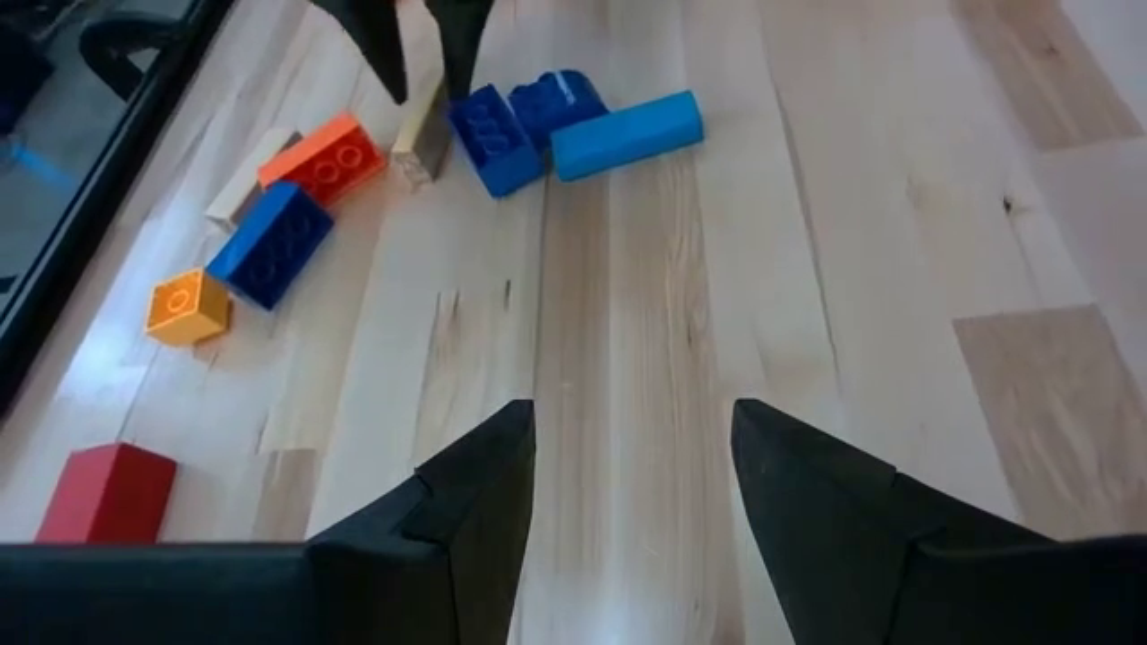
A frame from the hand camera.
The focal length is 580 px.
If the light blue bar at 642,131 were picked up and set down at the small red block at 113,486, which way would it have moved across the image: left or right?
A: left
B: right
A: left
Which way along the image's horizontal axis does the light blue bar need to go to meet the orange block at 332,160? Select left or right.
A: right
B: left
B: left
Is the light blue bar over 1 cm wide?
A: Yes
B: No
A: Yes
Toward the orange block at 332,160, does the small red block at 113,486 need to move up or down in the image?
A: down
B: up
B: up
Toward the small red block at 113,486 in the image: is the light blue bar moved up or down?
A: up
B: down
B: down
